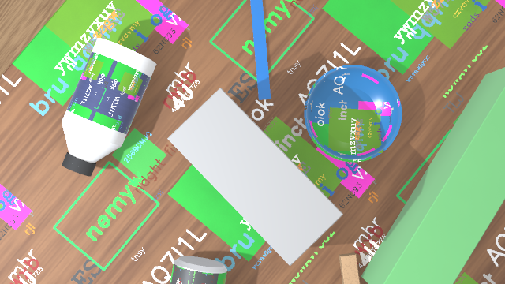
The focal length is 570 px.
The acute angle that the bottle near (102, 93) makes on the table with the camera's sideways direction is 67°.
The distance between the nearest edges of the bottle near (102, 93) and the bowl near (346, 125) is 153 mm.
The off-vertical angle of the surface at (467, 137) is 0°.
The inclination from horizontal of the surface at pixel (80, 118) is 15°.
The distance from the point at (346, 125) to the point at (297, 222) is 142 mm.
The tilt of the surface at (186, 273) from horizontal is 23°.
